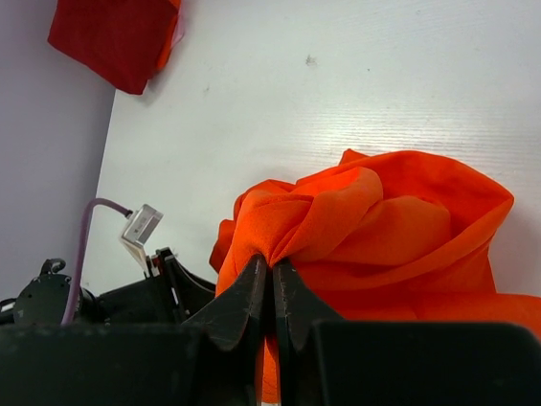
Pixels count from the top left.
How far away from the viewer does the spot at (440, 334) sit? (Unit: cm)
3.3
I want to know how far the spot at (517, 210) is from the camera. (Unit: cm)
33.8
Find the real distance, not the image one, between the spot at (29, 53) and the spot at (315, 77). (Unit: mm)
551
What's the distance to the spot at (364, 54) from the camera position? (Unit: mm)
454
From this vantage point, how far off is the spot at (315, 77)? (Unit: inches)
19.4
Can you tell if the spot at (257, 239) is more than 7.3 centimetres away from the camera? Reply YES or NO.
YES.
